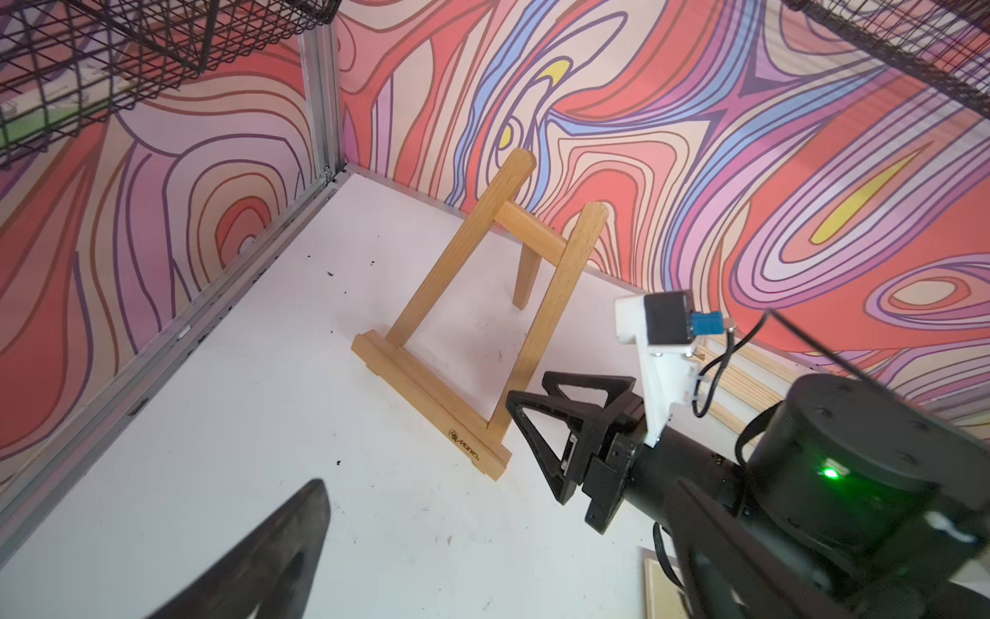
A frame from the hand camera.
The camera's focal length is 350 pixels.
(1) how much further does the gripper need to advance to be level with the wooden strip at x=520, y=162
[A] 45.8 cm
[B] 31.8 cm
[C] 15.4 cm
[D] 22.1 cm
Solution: D
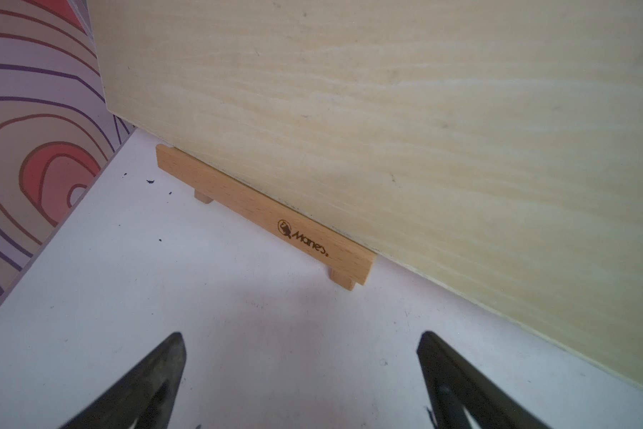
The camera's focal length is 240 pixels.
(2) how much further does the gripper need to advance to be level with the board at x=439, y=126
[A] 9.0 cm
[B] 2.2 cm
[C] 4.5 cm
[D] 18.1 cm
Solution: C
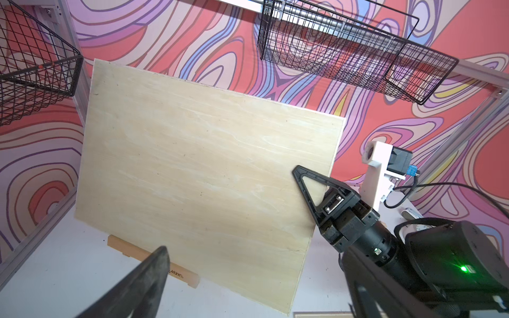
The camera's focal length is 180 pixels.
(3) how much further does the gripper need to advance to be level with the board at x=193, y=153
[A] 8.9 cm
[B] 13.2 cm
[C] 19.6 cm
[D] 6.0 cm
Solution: C
